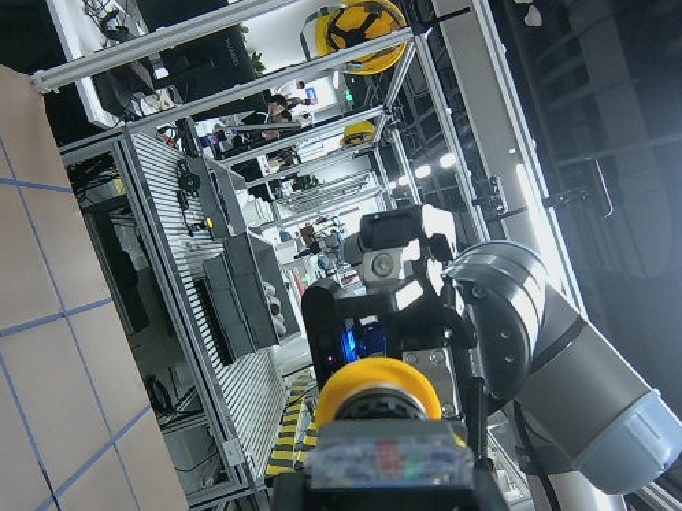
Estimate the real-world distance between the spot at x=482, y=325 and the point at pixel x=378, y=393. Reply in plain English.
The segment joining the spot at x=482, y=325 and the point at pixel x=378, y=393 has a length of 5.8 inches.
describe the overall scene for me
A tilted view of a busy lab or workshop with rows of metal-framed workstations. A grey and white robot arm with a black attachment and a yellow ring fills the right and center, and a tan surface with blue lines is on the left. Yellow hard hats hang from the frames, and people and monitors are visible in the background.
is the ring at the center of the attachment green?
No, it's yellow.
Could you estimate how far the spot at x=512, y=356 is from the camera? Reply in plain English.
The camera is separated from the spot at x=512, y=356 by 12.2 inches.
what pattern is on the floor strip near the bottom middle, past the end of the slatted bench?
Yellow and black stripes
